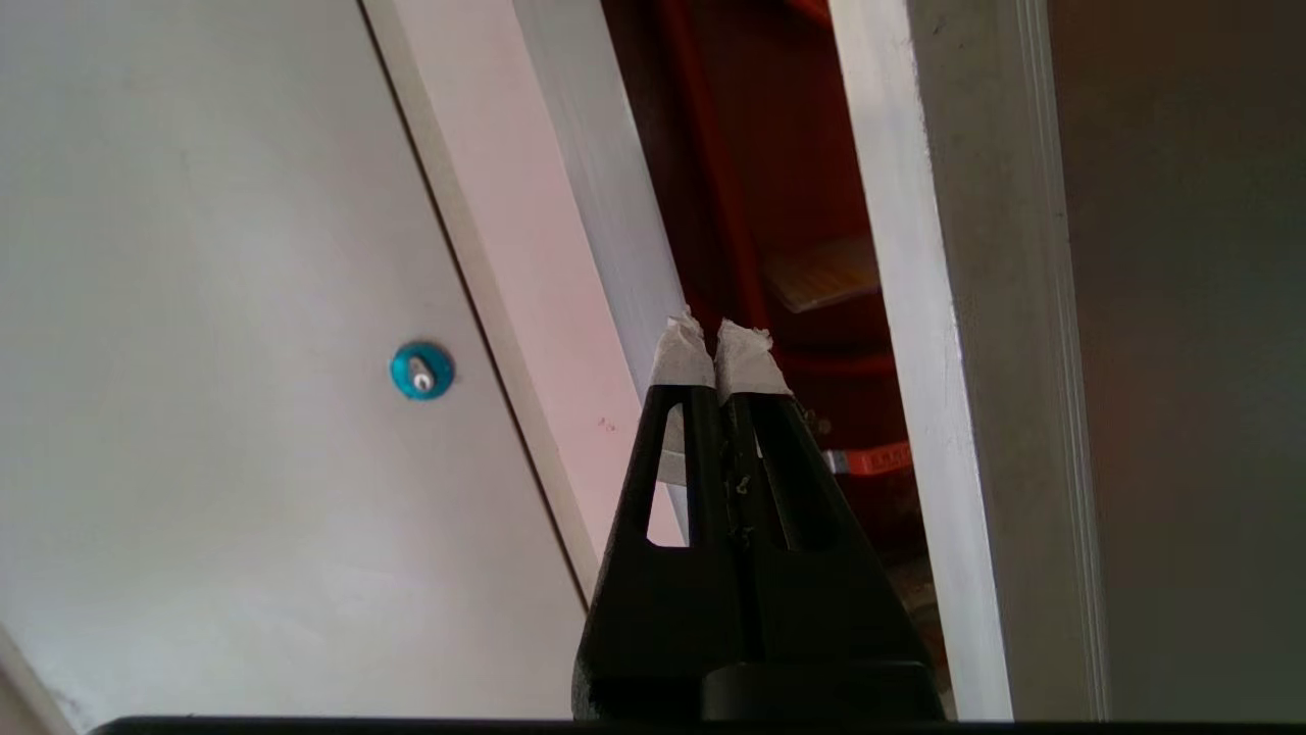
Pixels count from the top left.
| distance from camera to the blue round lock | 53.9cm |
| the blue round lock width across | 5.1cm |
